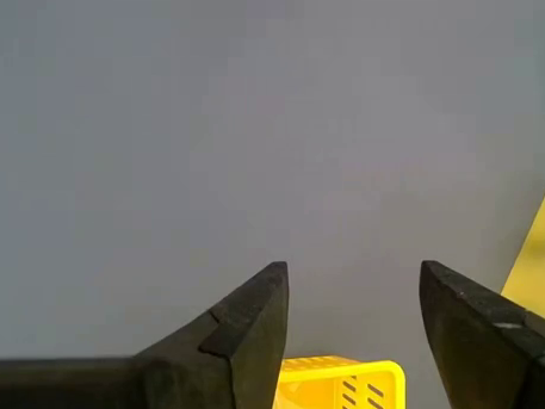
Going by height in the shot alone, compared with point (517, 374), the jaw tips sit higher.
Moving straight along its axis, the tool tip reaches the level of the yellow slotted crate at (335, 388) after 7.8 centimetres.
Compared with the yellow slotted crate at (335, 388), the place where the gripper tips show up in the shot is higher.
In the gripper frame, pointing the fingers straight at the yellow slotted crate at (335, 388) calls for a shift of 0.3 centimetres to the left and 11.8 centimetres down.
